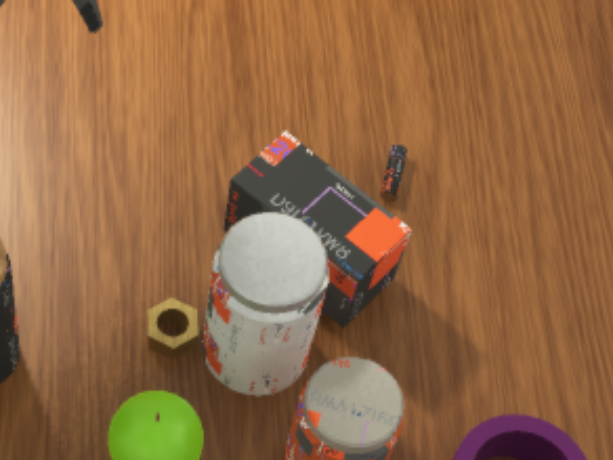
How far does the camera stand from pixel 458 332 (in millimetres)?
1170

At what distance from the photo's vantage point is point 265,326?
1018 mm

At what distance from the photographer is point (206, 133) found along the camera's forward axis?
1243 mm

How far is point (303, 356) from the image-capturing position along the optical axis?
109.0 centimetres

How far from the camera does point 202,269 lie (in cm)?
117.2

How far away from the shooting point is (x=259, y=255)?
101.7cm

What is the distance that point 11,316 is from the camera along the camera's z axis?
1.034 meters

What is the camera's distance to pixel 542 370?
116.1 centimetres
